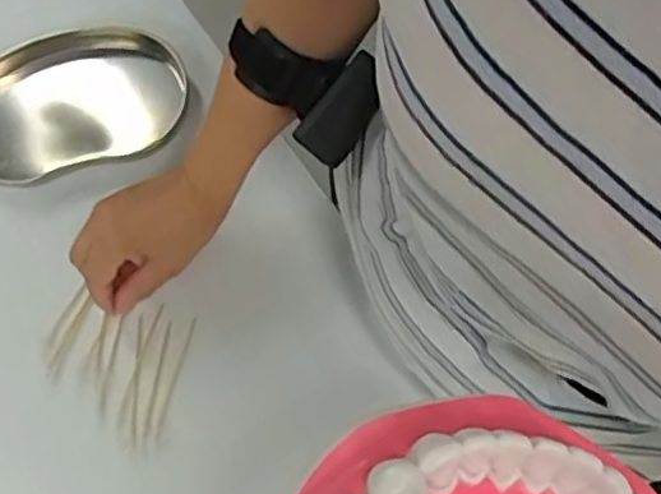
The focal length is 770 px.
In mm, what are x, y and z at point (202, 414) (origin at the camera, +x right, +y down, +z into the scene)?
(-94, 123, 558)

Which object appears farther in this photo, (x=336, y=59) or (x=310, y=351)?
(x=310, y=351)

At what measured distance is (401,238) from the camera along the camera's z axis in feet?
1.503

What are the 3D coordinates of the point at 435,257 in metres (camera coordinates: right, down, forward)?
(0.049, 0.005, 0.363)

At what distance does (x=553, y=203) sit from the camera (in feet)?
0.887

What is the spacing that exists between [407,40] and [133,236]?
0.981 feet

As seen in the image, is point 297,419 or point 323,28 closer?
point 323,28

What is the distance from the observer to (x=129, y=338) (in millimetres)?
581

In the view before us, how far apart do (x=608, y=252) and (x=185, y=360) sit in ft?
1.245

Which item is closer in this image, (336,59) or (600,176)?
(600,176)

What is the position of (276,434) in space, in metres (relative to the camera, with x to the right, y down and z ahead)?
(-0.039, 0.136, 0.552)

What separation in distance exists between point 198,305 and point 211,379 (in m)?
0.058

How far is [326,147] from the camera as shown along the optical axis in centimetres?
48.7

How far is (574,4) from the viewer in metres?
0.236

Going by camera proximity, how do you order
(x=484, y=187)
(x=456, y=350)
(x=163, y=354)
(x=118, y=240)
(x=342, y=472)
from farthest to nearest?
(x=163, y=354)
(x=118, y=240)
(x=456, y=350)
(x=484, y=187)
(x=342, y=472)

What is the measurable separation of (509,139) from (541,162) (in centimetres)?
1.3

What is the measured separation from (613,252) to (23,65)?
54.1cm

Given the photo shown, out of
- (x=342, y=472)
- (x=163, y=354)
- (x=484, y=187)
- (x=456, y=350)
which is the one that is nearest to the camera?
(x=342, y=472)

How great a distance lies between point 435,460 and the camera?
0.211 meters

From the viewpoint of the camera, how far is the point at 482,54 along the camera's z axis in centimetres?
26.2

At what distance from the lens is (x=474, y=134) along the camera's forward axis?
10.79 inches

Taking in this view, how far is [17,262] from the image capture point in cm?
61.0

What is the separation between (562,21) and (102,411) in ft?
1.478
